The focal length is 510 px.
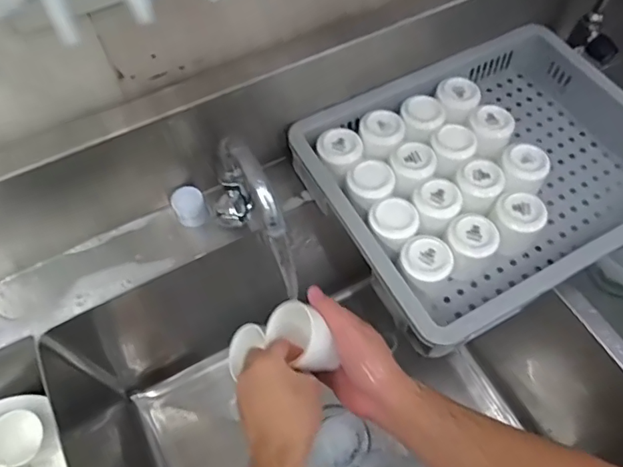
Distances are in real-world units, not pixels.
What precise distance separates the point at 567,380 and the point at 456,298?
13.59 inches

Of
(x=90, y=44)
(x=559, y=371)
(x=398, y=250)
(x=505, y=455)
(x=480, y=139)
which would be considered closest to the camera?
(x=505, y=455)

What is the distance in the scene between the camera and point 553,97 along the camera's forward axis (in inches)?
31.36

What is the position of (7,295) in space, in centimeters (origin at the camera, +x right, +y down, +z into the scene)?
(-40.1, 8.1, 66.9)

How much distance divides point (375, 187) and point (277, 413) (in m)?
0.316

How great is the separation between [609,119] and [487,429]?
0.542 meters

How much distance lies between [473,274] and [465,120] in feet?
0.715

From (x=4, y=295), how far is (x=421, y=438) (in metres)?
0.557

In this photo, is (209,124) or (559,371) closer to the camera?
(209,124)

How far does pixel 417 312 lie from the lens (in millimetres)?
559

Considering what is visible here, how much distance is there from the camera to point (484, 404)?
918 millimetres

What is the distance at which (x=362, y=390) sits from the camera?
49.5 centimetres

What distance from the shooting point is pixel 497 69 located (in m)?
0.814

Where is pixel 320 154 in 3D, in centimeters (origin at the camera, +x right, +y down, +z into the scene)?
(1.2, -10.5, 67.6)

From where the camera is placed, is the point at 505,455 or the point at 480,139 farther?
the point at 480,139

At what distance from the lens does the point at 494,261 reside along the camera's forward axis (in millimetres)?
666

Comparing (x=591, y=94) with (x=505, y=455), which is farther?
(x=591, y=94)

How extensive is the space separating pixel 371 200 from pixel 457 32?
34.8 cm

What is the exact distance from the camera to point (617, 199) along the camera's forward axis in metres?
0.713

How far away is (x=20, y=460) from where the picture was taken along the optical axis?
66.3cm

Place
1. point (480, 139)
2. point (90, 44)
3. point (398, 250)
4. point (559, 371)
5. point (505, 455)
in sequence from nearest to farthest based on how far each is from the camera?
point (505, 455) < point (90, 44) < point (398, 250) < point (480, 139) < point (559, 371)

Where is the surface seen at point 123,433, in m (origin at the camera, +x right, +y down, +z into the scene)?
(-0.321, 0.342, 0.864)

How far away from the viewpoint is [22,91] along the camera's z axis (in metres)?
0.526
